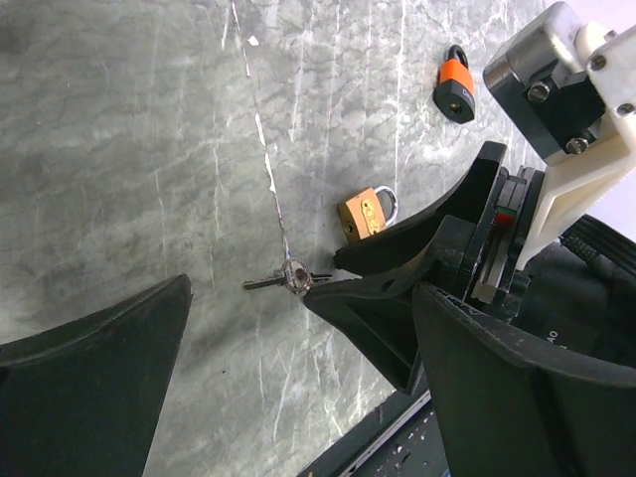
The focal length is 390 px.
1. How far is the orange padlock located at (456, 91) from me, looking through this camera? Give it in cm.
34.1 centimetres
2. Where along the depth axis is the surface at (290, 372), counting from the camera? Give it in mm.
232 millimetres
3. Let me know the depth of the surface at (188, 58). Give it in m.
0.195 metres
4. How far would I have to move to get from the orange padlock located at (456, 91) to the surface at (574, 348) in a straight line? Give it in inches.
10.3 inches
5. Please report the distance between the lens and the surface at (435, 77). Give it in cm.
36.0 centimetres
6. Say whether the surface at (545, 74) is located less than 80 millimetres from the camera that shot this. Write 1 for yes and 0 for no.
0
